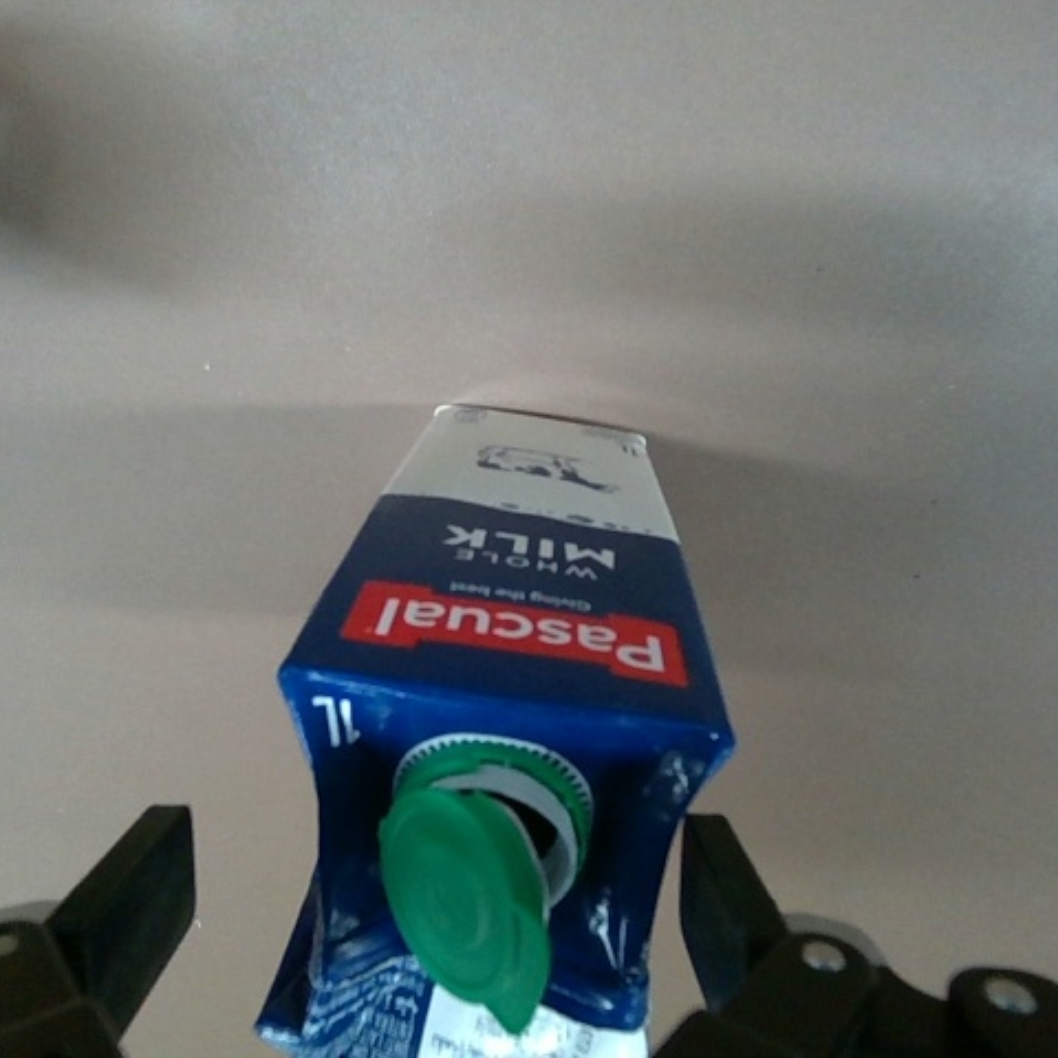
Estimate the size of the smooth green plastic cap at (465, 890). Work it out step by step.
True size ≈ 3.0 cm
Opposite edges: (445, 789), (489, 1009)
Apparent size = √((489 - 445)² + (1009 - 789)²) = 224 px
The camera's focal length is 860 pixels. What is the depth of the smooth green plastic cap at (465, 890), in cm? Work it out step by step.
Depth = focal length · true size / apparent size = 860 · 3.0 / 224 = 11.5 cm
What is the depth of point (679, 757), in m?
0.130
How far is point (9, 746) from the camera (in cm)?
37.6
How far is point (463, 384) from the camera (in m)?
0.302
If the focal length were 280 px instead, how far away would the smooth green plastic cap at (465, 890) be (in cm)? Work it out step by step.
Depth = focal length · true size / apparent size = 280 · 3.0 / 224 = 3.8 cm
